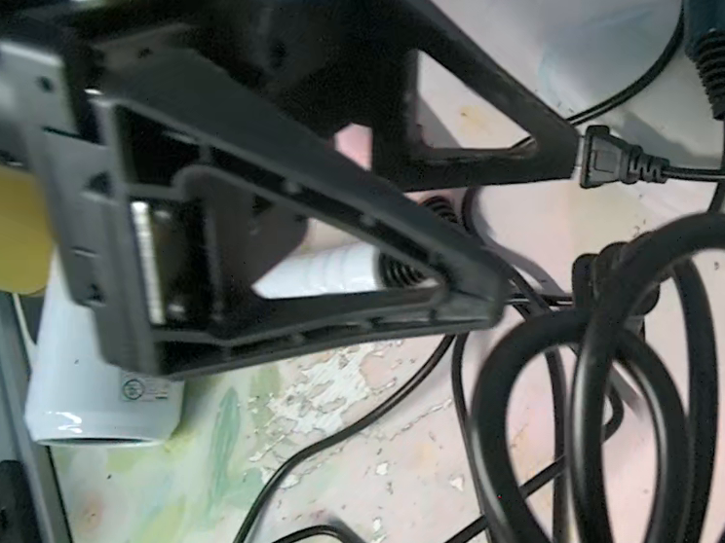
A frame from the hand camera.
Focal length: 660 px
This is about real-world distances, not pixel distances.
Can you measure the spot at pixel 382,241 to the spot at pixel 718,496?
17.0 centimetres
need distance the spot at pixel 86,383 to the spot at pixel 532,353
37.6 centimetres or so.
9 centimetres: is the spot at pixel 54,54 farther than that from the camera? True or false?
true
Could you estimate how far the spot at pixel 532,353 is from the camera?
About 9.4 centimetres.
Can you measure the spot at pixel 54,54 to the spot at pixel 389,189?
approx 6.6 centimetres
depth of the spot at pixel 86,383
I'd say 43.0 centimetres.
